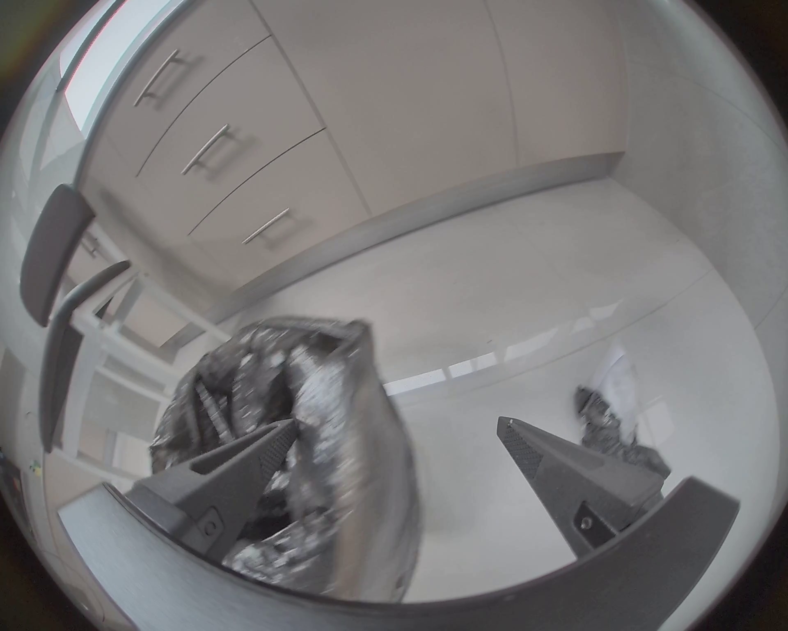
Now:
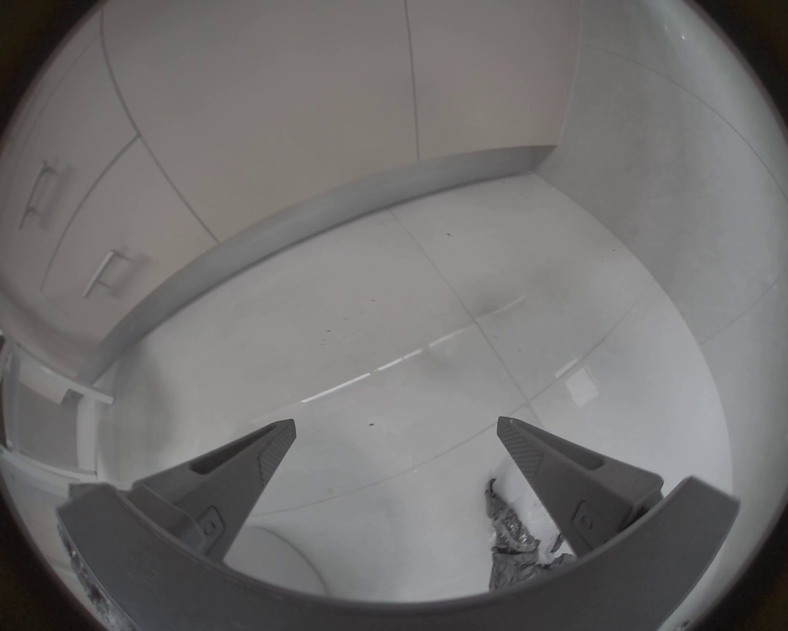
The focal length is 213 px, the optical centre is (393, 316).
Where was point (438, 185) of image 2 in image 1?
[532, 188]
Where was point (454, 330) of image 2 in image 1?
[549, 285]
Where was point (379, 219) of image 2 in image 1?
[487, 212]
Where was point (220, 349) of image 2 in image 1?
[362, 294]
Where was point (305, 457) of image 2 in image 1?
[435, 363]
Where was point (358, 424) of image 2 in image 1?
[480, 340]
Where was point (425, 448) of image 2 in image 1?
[530, 360]
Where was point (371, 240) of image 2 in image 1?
[483, 226]
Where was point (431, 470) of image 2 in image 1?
[534, 376]
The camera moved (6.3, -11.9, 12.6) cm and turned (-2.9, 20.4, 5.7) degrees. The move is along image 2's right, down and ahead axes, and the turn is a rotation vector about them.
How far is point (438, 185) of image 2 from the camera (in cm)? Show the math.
Same point in image 1: (532, 188)
Lens distortion: too large to triangulate
Estimated depth ≈ 44.5 cm
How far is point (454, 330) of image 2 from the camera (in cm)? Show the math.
Same point in image 1: (549, 285)
Lens distortion: too large to triangulate
Estimated depth ≈ 29.0 cm
